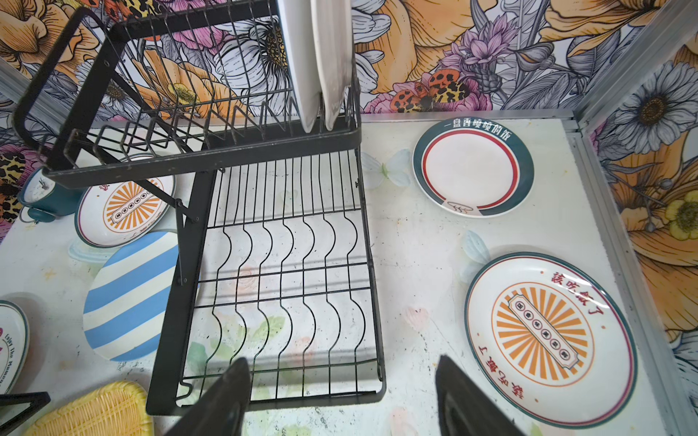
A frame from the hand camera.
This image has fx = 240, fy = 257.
Query: Check: the flower-printed plate at <546, 326> lies to the left of the end effector? Answer yes or no.
Result: no
Query: depth of the flower-printed plate at <546, 326>
(in inches) Round it. Just the number.
Result: 13
